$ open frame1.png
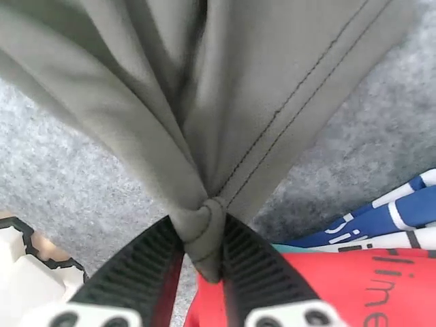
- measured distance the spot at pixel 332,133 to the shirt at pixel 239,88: 2.3 in
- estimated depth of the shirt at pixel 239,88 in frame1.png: 5.7 in
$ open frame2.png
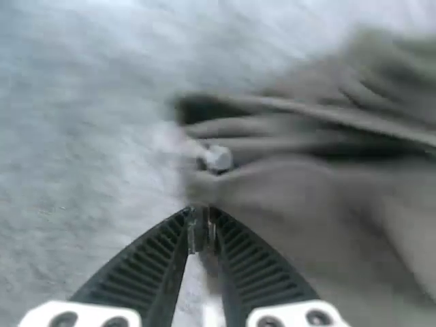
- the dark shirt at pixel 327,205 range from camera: 5.8 in
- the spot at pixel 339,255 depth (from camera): 6.1 in
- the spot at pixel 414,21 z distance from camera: 4.9 in
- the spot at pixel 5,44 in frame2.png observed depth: 4.9 in
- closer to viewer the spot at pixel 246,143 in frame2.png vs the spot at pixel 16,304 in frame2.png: the spot at pixel 246,143 in frame2.png
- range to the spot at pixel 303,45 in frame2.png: 5.1 in
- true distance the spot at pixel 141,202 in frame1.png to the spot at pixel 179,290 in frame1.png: 3.5 in
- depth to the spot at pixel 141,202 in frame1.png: 8.2 in
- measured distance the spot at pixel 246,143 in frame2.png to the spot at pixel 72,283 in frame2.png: 5.0 in
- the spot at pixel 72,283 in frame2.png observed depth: 6.9 in
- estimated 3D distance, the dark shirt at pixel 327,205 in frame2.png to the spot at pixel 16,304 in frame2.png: 7.4 in
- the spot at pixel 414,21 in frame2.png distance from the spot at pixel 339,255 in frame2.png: 4.4 in
